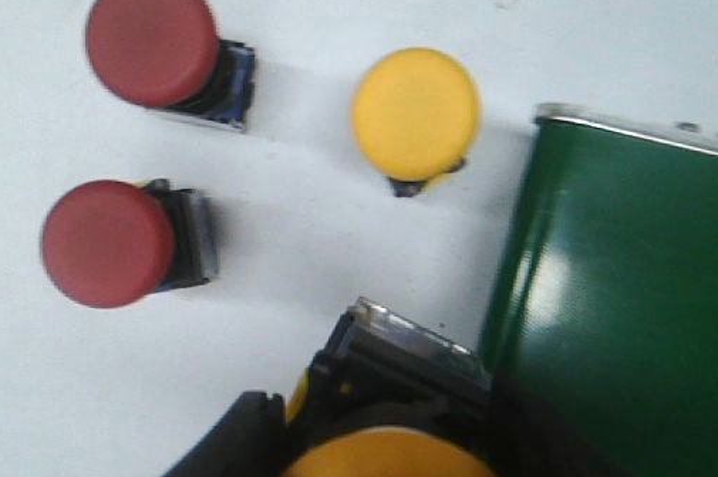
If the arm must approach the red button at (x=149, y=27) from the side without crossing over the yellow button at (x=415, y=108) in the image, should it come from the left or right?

left

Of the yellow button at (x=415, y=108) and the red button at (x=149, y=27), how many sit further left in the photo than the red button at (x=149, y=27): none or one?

none

